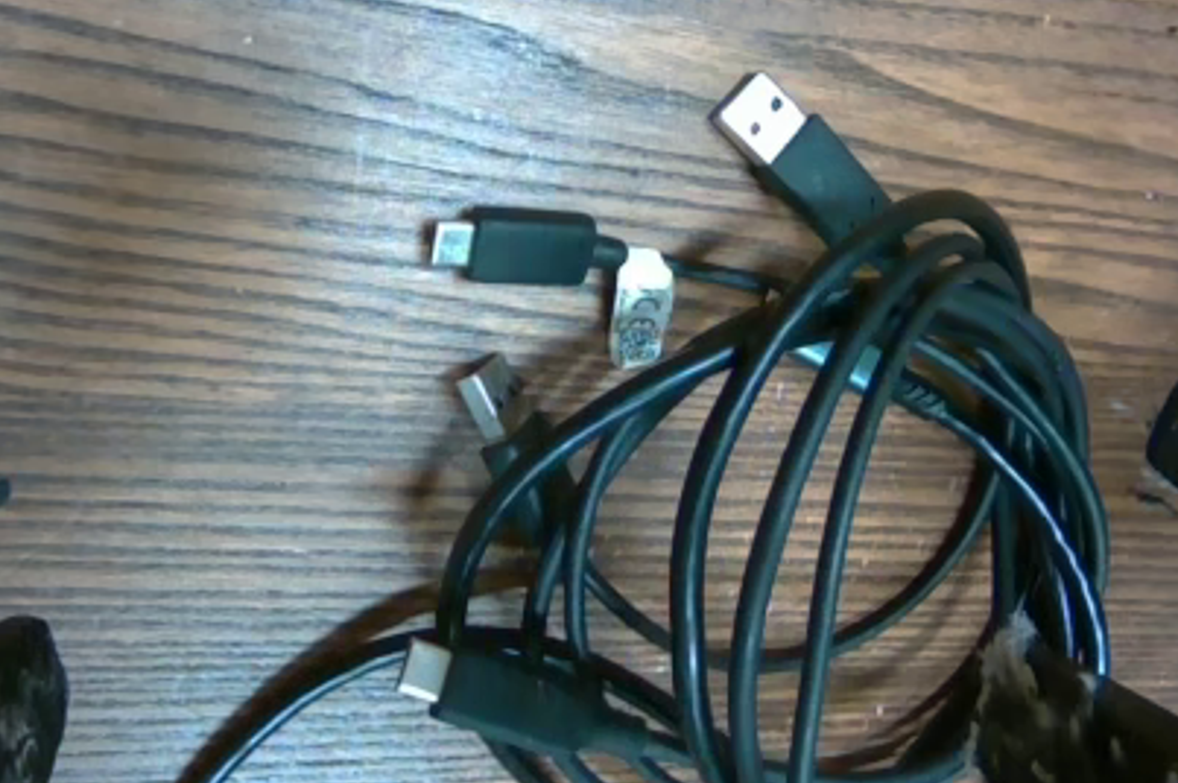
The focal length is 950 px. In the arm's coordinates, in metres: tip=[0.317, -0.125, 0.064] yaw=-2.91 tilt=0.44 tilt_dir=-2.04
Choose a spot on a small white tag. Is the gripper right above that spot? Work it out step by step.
Small white tag: pixel (644, 279)
Where the gripper would land: (406, 485)
Offset right in the picture ≈ 0.041 m
Offset up in the picture ≈ 0.037 m
Picture right, in the arm's axes = (cos(yaw), sin(yaw)) = (cos(-2.91), sin(-2.91)) = (-0.973, -0.230)
Picture up, in the arm's axes = (-sin(yaw), cos(yaw)) = (0.230, -0.973)
Move = offset right · picture right + offset up · picture up = 0.041 · (-0.973, -0.230) + 0.037 · (0.230, -0.973) = (-0.031, -0.045) m
Target = tip + move = (0.317, -0.125) + (-0.031, -0.045) = (0.286, -0.170) m
Distance to move = √((-0.031)² + (-0.045)²) = 0.055 m
Lined up (within 0.02 m)? 0.055 ≥ 0.02, so no
